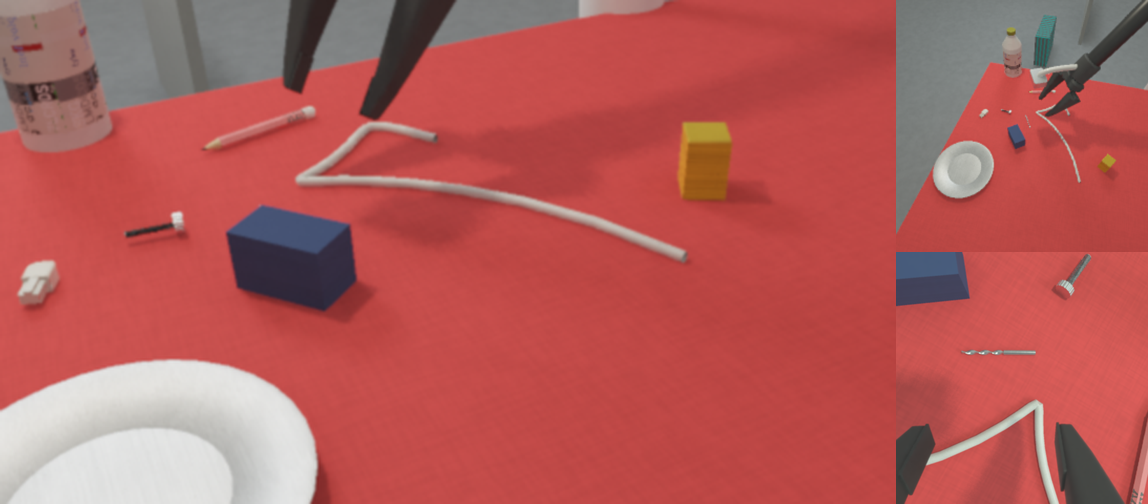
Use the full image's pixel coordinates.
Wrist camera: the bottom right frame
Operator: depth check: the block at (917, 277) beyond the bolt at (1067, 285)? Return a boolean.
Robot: false
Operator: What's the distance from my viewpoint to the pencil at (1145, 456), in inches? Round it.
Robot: 7 inches
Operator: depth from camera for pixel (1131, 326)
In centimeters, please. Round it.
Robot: 18 centimeters
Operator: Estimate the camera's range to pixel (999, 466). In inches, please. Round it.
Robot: 7 inches
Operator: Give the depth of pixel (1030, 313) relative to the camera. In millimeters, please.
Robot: 175 millimeters
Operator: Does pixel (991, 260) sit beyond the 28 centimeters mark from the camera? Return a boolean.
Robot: false
